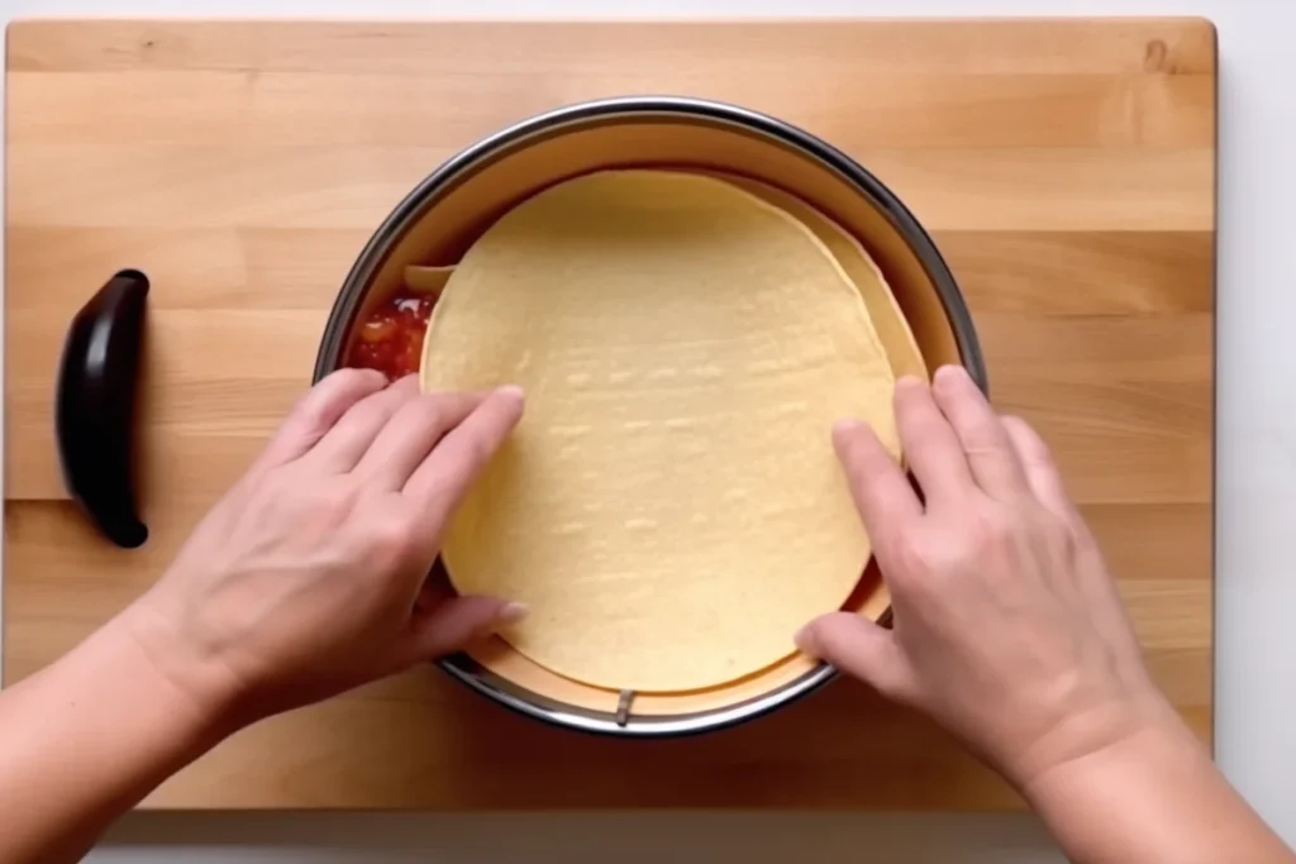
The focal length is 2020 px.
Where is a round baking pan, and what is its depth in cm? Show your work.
Pixel: (679, 149)
Edges: (652, 98), (652, 735)
Size in pixels = 735 - 98 = 637 px
Actual size ≈ 24.6 cm
Depth = focal length * actual size / size in pixels = 2020 * 24.6 / 637 = 78.0 cm
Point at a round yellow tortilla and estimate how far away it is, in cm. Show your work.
Pixel: (660, 428)
Edges: (637, 171), (684, 688)
Size in pixels = sqrt((684 - 637)^2 + (688 - 171)^2) = 519 px
Actual size ≈ 21.0 cm
Depth = focal length * actual size / size in pixels = 2020 * 21.0 / 519 = 81.7 cm
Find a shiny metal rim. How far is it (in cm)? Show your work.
Pixel: (599, 117)
Edges: (609, 734), (661, 96)
Size in pixels = sqrt((661 - 609)^2 + (734 - 96)^2) = 640 px
Actual size ≈ 23.9 cm
Depth = focal length * actual size / size in pixels = 2020 * 23.9 / 640 = 75.4 cm
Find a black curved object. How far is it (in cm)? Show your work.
Pixel: (104, 407)
Edges: (104, 534), (114, 275)
Size in pixels = sqrt((114 - 104)^2 + (534 - 275)^2) = 259 px
Actual size ≈ 10.5 cm
Depth = focal length * actual size / size in pixels = 2020 * 10.5 / 259 = 81.9 cm
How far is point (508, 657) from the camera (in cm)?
80.8
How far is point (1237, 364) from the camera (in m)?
0.875
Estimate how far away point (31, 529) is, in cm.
85.2
